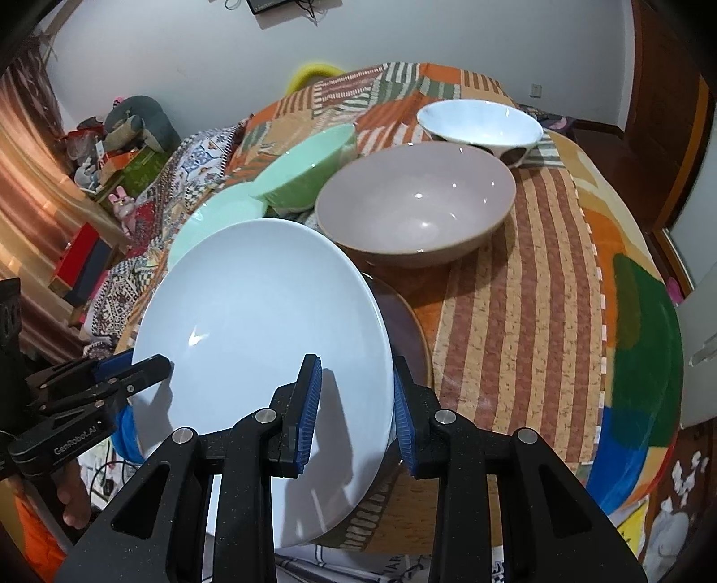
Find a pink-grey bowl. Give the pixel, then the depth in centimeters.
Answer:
(416, 202), 23.8 centimeters

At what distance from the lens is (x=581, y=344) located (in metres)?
0.140

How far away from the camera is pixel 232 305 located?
161 millimetres

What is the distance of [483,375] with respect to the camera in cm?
15.2

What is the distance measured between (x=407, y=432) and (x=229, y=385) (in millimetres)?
115

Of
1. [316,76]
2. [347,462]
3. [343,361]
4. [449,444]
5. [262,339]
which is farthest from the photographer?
[316,76]

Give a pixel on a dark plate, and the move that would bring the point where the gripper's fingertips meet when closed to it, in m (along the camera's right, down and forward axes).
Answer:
(405,328), offset (0.033, -0.018, 0.039)

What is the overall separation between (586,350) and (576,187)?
0.177m

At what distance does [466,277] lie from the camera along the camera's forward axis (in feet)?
0.615

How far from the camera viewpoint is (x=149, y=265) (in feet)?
1.870

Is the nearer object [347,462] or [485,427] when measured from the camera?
[347,462]

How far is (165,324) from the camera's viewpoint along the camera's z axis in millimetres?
169

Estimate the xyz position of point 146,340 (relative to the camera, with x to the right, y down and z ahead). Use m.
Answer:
(-0.152, 0.032, 0.164)

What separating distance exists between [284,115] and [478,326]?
725 mm

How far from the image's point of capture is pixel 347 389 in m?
0.118

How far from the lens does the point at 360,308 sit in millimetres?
118

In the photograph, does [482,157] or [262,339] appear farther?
[482,157]

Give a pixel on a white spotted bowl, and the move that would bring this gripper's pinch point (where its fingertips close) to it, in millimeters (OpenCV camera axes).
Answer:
(480, 123), offset (162, -256, 141)

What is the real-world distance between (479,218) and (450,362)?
0.353 ft

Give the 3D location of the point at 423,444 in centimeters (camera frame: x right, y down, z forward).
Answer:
(2.0, 4.1, 6.8)
